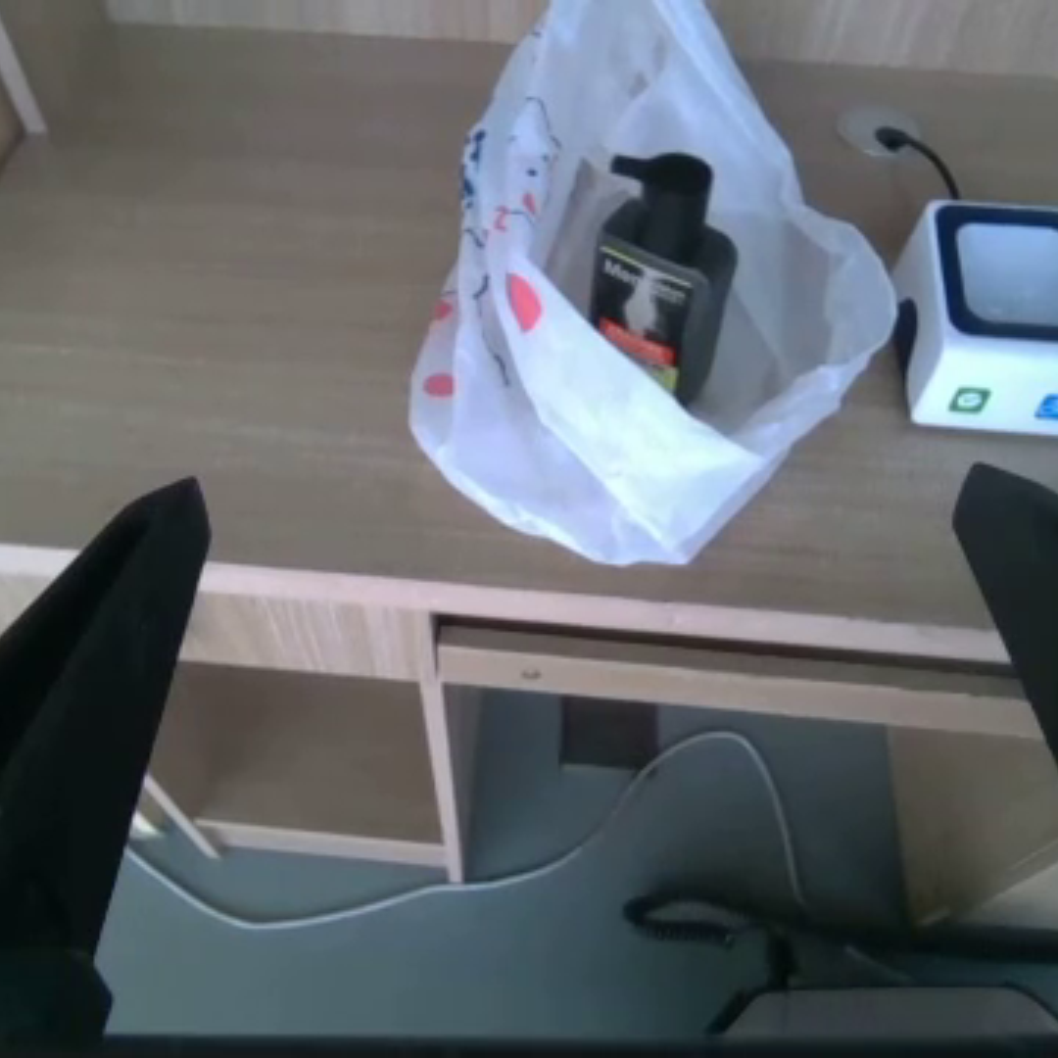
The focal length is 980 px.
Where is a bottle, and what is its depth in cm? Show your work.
Position in the image: (668, 260)
Opposite edges: (594, 263), (727, 286)
Span in the image = √((727 − 594)² + (286 − 263)²) = 135 px
Actual span ≈ 6.3 cm
Depth = focal length × actual span ÷ span in the image = 980 × 6.3 ÷ 135 = 45.7 cm
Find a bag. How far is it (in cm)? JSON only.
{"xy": [615, 471], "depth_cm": 42.5}
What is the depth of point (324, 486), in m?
0.49
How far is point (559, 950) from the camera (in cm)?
101.5
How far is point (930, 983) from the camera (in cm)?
100.8
